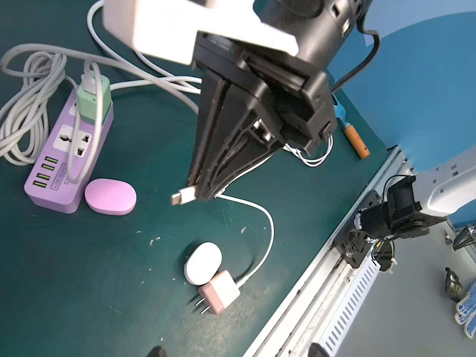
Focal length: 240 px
Along the tool axis, the purple power strip sits beyond the tool tip by 19 centimeters.
The left/right gap between the gripper fingers and the purple power strip measures 21 centimeters to the left.
To center on the purple oval case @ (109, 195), the arm must translate left.
